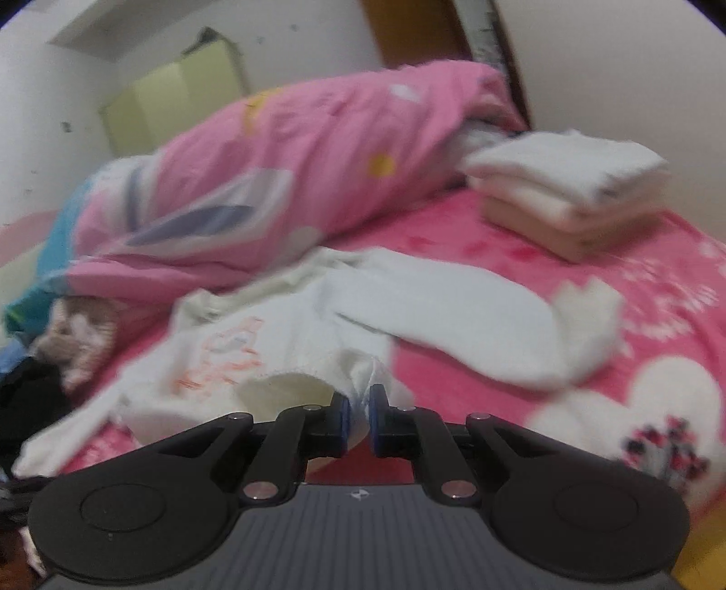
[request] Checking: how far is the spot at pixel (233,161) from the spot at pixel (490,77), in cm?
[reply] The segment joining the spot at pixel (233,161) and the spot at pixel (490,77) has a length of 70.8cm.
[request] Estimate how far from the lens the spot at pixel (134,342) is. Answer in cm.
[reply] From where the picture was taken, the spot at pixel (134,342) is about 62.2cm away.
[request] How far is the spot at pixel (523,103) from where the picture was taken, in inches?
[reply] Measured from the camera, the spot at pixel (523,103) is 64.2in away.
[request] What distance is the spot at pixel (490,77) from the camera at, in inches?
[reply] Looking through the camera, the spot at pixel (490,77) is about 28.2in away.
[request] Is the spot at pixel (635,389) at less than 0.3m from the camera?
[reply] yes
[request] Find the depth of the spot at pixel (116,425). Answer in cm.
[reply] The camera is separated from the spot at pixel (116,425) by 37.1cm.
